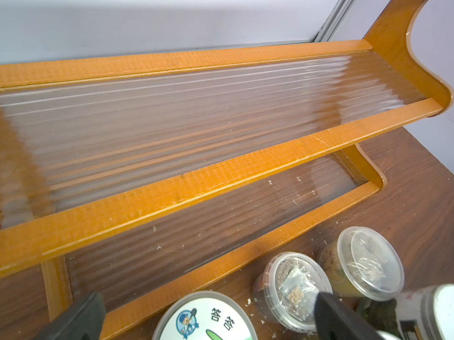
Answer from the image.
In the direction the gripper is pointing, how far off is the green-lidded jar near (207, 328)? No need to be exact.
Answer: Approximately 4 cm.
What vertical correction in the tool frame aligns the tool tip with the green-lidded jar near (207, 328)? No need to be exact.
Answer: Down: 9 cm.
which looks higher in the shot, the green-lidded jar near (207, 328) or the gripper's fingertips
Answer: The gripper's fingertips.
